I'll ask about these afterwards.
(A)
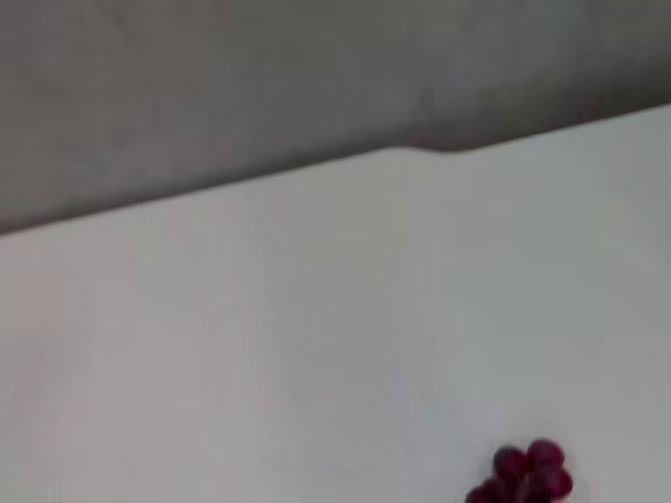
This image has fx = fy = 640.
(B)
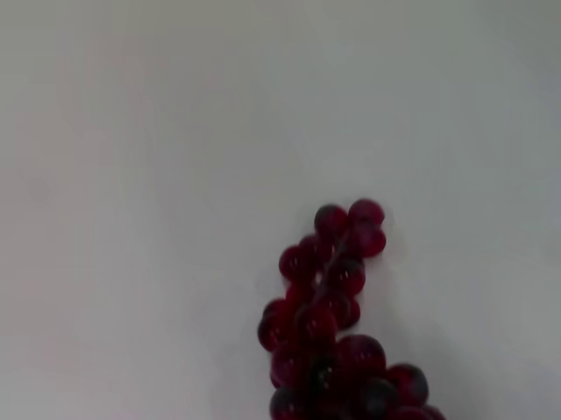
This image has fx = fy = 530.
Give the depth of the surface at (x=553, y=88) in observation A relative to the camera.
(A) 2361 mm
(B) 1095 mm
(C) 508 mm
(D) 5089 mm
(C)

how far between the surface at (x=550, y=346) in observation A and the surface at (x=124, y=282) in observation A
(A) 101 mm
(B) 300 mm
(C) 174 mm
(B)

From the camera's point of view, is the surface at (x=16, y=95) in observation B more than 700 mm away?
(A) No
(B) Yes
(A)

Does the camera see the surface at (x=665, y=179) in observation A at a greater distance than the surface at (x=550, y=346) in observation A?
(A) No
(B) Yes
(B)

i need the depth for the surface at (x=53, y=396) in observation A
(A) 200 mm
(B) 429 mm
(B)

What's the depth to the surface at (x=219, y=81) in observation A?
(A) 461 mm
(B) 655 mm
(A)

